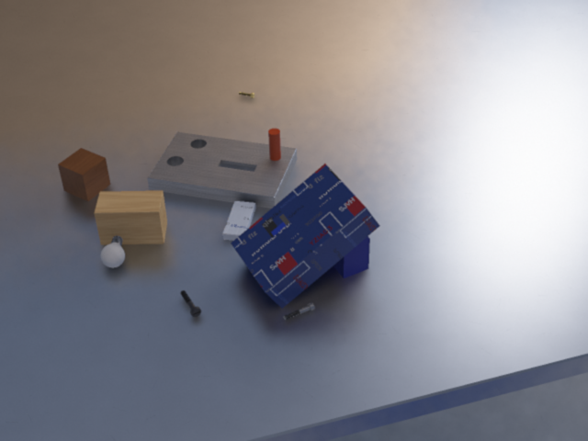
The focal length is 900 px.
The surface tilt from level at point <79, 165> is 0 degrees.
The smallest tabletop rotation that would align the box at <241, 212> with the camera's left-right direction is 79 degrees.
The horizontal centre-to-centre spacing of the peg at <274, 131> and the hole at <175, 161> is 0.124 m.
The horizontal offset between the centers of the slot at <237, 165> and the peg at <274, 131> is 0.049 m.
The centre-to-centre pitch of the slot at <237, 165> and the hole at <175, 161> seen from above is 0.078 m.
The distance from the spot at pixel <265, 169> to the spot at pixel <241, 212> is 0.077 m.
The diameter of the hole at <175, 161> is 0.021 m.
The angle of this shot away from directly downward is 50 degrees.
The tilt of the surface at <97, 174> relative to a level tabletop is 90 degrees.
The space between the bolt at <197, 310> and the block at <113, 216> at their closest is 0.089 m.
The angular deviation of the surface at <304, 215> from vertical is 61 degrees.
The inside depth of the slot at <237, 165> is 0.005 m.
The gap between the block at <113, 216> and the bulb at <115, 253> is 0.005 m.
